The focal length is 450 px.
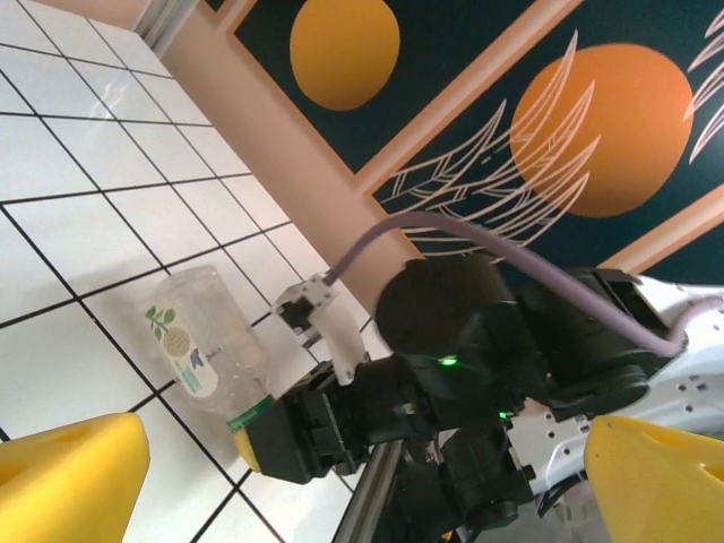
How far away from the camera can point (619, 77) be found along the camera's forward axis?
0.59 metres

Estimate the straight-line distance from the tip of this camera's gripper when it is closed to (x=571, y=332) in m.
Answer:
0.17

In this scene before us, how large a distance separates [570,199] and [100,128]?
2.051 feet

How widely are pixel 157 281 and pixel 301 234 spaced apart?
0.31 m

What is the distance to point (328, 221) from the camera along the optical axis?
764 mm

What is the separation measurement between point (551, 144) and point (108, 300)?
59.2 cm

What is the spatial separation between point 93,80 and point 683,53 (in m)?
0.74

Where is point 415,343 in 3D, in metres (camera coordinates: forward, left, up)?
(0.220, -0.027, -0.034)

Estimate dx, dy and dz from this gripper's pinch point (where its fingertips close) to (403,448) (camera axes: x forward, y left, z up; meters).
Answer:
(0.431, -0.050, -0.171)

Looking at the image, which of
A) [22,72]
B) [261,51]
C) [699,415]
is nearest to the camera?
[699,415]

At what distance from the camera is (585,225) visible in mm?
655

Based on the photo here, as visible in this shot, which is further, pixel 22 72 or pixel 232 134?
pixel 232 134

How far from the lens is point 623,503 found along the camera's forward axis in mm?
82

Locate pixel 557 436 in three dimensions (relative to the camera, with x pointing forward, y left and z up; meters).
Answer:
(0.408, -0.181, -0.149)

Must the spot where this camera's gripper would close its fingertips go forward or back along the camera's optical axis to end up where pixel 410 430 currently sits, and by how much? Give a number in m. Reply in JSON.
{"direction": "forward", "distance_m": 0.190}

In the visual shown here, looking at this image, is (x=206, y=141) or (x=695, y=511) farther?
(x=206, y=141)

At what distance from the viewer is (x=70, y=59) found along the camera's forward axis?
0.54 m

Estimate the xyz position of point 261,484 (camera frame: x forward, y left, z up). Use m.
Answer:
(0.379, 0.083, -0.179)

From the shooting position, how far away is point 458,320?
216 mm

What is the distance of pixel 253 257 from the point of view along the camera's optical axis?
0.58 meters

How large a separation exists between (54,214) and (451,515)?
469 millimetres

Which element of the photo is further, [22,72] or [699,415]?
[22,72]

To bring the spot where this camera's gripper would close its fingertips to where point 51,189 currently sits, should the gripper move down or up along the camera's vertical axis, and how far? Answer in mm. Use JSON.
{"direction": "up", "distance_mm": 111}

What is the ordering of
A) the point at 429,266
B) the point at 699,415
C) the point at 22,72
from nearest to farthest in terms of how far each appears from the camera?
the point at 429,266
the point at 699,415
the point at 22,72

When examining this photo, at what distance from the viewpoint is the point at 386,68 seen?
2.215 ft

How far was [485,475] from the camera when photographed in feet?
1.35

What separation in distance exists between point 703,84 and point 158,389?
2.358 feet
